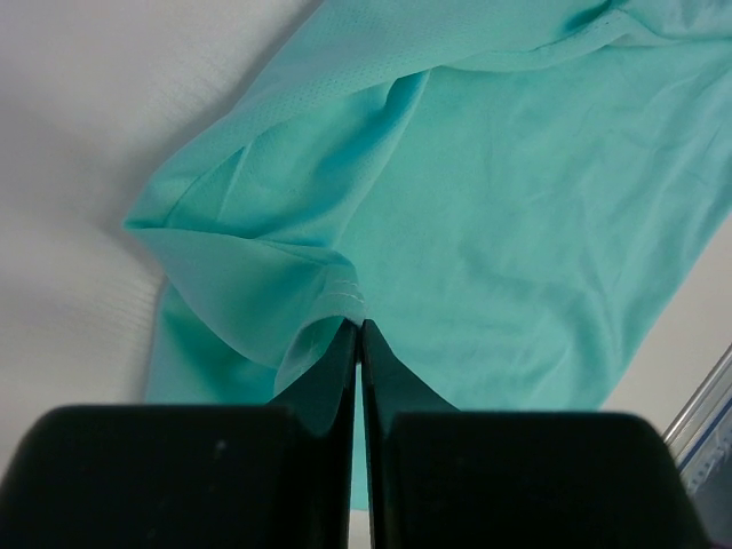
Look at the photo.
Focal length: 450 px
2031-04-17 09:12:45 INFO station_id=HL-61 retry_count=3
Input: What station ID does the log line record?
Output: The log line records the station ID HL-61.
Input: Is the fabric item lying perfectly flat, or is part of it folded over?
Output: Part of it is folded over and bunched up.
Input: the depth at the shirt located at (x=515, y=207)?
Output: 23.9 cm.
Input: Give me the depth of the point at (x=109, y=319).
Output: 17.3 cm.
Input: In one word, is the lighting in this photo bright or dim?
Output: Dim
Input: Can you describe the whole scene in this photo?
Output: A teal piece of fabric lies partly folded and wrinkled on a pale surface. Two dark gripper fingers reach in from the bottom edge, with their tips meeting at a curled fold of the fabric. At the lower right edge, part of a clear, shiny object is visible.
